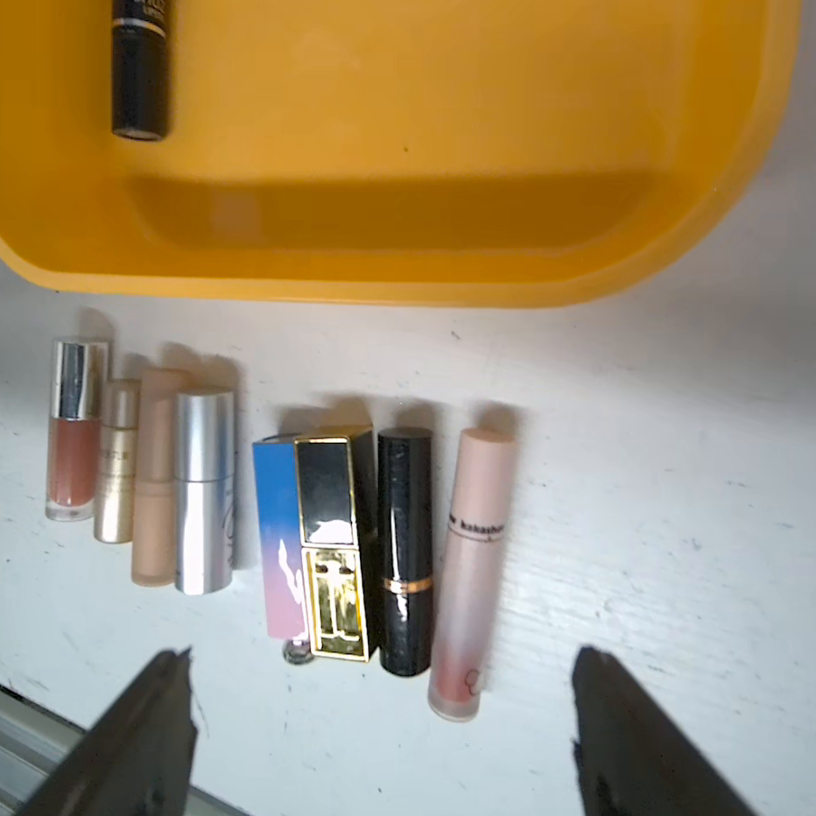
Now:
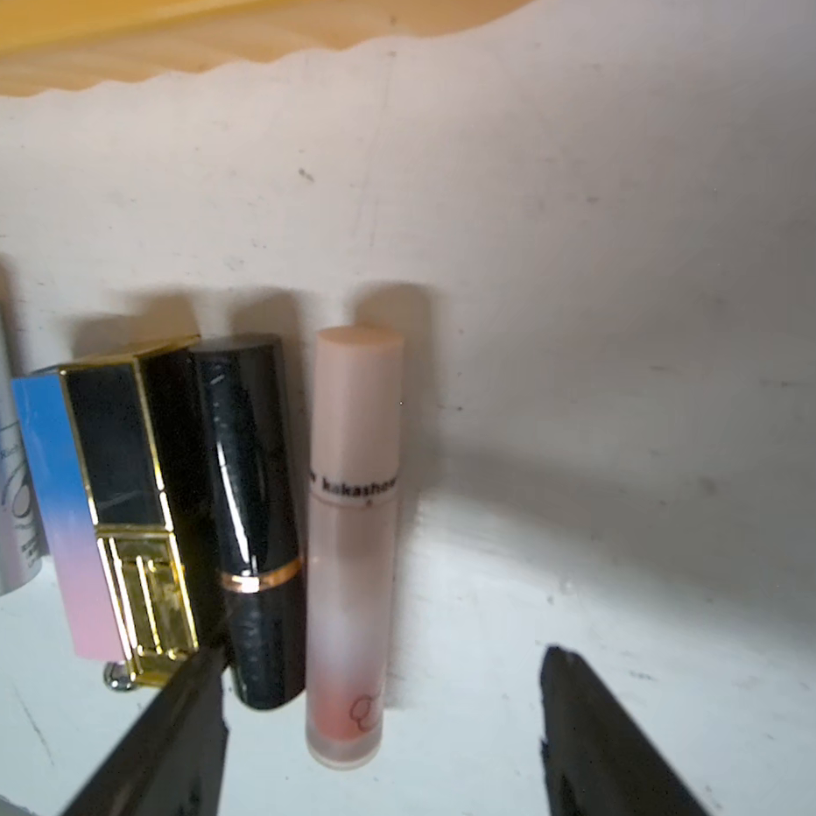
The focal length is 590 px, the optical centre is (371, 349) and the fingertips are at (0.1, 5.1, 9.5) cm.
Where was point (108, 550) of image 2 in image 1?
[308, 560]
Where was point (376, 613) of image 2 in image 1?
[486, 614]
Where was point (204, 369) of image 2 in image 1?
[390, 448]
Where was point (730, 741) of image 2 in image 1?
[713, 715]
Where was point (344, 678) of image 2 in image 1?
[461, 656]
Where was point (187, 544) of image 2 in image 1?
[364, 559]
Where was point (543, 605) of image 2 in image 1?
[592, 618]
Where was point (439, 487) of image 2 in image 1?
[525, 534]
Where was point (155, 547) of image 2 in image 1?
[344, 560]
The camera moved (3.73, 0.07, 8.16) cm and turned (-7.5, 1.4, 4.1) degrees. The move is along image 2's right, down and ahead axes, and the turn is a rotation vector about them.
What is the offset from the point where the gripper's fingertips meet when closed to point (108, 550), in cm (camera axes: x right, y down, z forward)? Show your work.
Same point in image 1: (308, 560)
Lens distortion: small
With the camera's turn undone = (308, 560) rotated by (7.5, -1.4, -4.1) degrees = (308, 481)
Shift in x = 308 - 108 = 200 px
Pixels from centre = 308 - 371 = -63 px
Depth = (focal length × move right - pixels from centre × move ahead) / shift = (590 × 3.73 - (-63) × 8.16) / 200 = (2200.7 - (-514.08)) / 200 = 2714.78 / 200 = 13.6 cm
Right of the camera ≈ -6.1 cm
Down from the camera ≈ 4.3 cm
From the fingertips = (right, down, depth) - fingertips = (-6.1, 4.3, 13.6) - (0.1, 5.1, 9.5) = (-6.2, -0.8, 4.1) cm
If I closed now, would that point be between the fingertips? no
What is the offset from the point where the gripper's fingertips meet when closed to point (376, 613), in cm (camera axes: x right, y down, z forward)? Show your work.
Same point in image 1: (486, 614)
Lens distortion: small
With the camera's turn undone = (486, 614) rotated by (7.5, -1.4, -4.1) degrees = (481, 517)
Shift in x = 481 - 376 = 105 px
Pixels from centre = 481 - 371 = 110 px
Depth = (focal length × move right - pixels from centre × move ahead) / shift = (590 × 3.73 - 110 × 8.16) / 105 = (2200.7 - 897.6) / 105 = 1303.1 / 105 = 12.4 cm
Right of the camera ≈ 0.1 cm
Down from the camera ≈ 5.2 cm
From the fingertips = (right, down, depth) - fingertips = (0.1, 5.2, 12.4) - (0.1, 5.1, 9.5) = (0.0, 0.1, 2.9) cm
If I closed now, would that point be between the fingertips? no
